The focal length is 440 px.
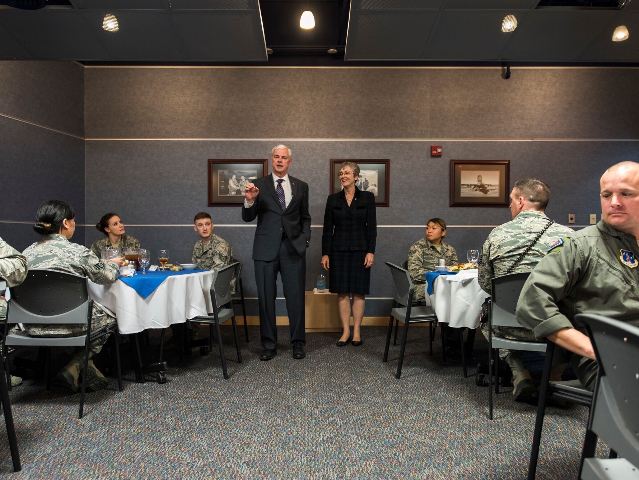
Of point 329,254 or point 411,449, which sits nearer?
point 411,449

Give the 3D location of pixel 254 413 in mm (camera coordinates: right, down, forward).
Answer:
(-384, 1026, 2599)

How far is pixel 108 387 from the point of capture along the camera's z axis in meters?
3.04

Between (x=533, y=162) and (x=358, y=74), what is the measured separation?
7.97ft

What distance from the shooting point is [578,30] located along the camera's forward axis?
14.2 feet

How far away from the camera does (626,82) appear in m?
5.43

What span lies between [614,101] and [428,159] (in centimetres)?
238

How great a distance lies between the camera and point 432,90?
5455 millimetres

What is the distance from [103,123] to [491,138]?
190 inches

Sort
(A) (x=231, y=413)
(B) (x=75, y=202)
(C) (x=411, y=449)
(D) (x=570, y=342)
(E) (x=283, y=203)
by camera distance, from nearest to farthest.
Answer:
(D) (x=570, y=342), (C) (x=411, y=449), (A) (x=231, y=413), (E) (x=283, y=203), (B) (x=75, y=202)

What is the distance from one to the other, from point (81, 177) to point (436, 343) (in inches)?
181

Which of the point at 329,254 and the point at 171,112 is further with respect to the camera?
the point at 171,112

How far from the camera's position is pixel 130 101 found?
544cm

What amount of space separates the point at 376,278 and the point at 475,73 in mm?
2799

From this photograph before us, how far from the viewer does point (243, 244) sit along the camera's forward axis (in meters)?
5.45

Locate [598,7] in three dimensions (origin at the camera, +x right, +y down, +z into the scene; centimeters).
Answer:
(257, -214, 410)

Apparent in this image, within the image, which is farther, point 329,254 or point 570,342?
point 329,254

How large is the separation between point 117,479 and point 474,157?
4.98 meters

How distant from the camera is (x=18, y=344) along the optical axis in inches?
101

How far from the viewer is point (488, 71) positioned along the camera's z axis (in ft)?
17.9

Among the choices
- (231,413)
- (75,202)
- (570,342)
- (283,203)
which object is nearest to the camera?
(570,342)

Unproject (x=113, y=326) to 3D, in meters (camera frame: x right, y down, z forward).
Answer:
(-1.38, 0.58, 2.93)

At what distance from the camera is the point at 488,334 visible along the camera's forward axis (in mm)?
2673
